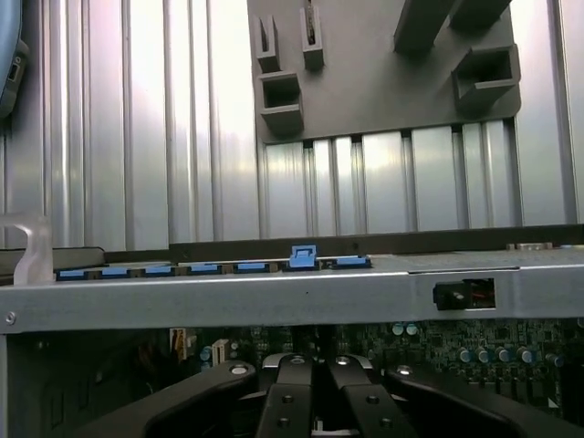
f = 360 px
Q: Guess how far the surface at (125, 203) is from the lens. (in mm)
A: Maybe 314 millimetres.
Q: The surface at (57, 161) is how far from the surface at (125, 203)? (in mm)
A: Estimated: 77 millimetres.
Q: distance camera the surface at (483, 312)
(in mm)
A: The camera is 119 millimetres from the surface at (483, 312).
